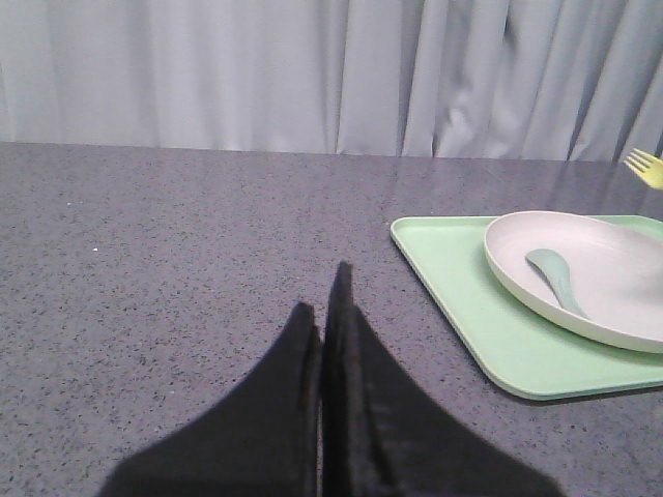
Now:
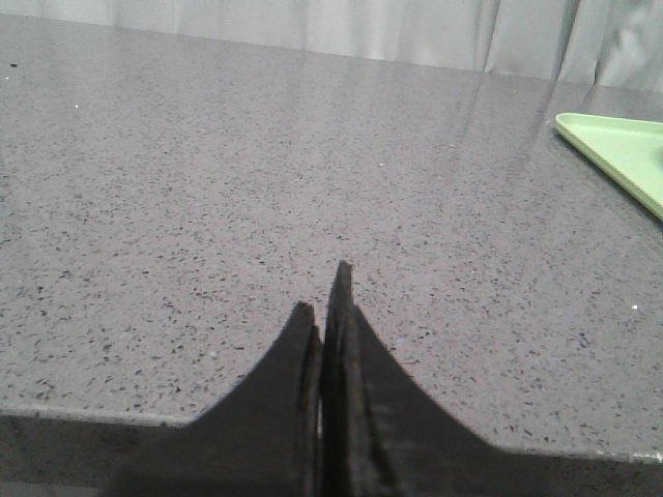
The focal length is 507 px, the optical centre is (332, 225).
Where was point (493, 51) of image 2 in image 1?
[342, 135]
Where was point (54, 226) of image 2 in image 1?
out of view
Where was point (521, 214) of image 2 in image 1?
hidden
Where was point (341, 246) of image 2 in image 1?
hidden
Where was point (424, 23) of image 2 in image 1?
[274, 115]
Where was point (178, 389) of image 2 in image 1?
out of view
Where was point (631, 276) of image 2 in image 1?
hidden
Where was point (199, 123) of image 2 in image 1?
[35, 295]
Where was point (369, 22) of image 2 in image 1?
[220, 116]
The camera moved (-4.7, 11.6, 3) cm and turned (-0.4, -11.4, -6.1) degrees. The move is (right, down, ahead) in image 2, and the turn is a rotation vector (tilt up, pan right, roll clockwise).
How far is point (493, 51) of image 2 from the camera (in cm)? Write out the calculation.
Same point in image 1: (342, 135)
Lens distortion: small
Without the rotation = (342, 135) rotated by (0.4, 11.4, 6.1) degrees = (455, 136)
Parallax in y = 136 − 51 = 85 px
Pixels from centre = 136 − 225 = -89 px
Depth = (focal length × move down − pixels from centre × move ahead) ÷ parallax = (507 × 11.6 − (-89) × 3) ÷ 85 = (5881.2 − (-267)) ÷ 85 = 6148.2 ÷ 85 = 72.3 cm
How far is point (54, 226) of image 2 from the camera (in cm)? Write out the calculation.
Same point in image 1: out of view, so can't triangulate
Depth ≈ 26.3 cm
